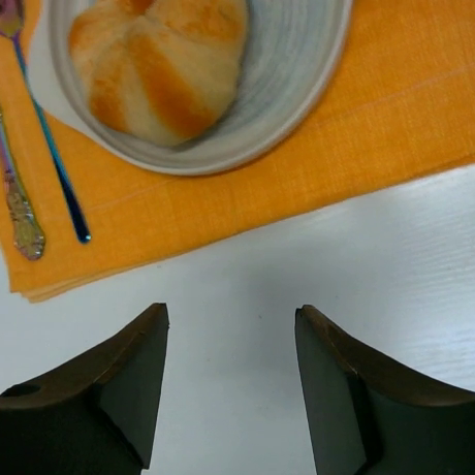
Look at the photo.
Input: In the left-right direction, how far is the bread at column 156, row 62 from the fingers?
[A] 36 mm to the left
[B] 36 mm to the right
Output: A
Input: How far is the white bowl at column 296, row 35 laterally from where the fingertips are?
[A] 36 mm to the left
[B] 36 mm to the right
Output: B
Input: What's the depth of the bread at column 156, row 62 in this frame?
[A] 108 mm
[B] 196 mm
Output: B
